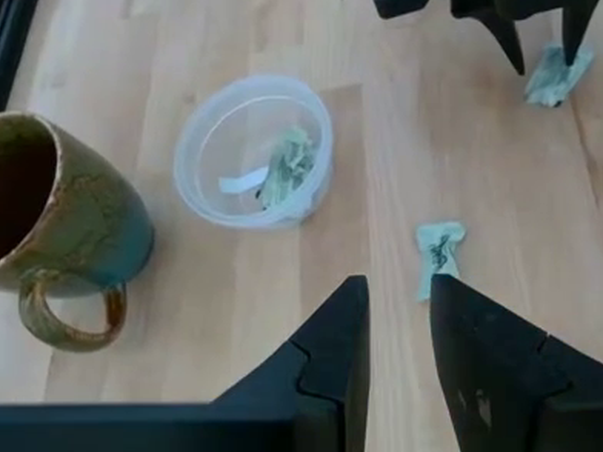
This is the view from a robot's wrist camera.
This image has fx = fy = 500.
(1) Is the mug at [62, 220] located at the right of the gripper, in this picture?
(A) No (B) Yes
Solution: (A) No
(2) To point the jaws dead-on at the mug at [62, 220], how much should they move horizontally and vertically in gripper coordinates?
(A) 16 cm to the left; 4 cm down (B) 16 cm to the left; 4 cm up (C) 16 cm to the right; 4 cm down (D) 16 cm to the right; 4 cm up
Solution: (A) 16 cm to the left; 4 cm down
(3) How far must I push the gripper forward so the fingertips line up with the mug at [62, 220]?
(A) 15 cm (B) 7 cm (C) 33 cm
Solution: (A) 15 cm
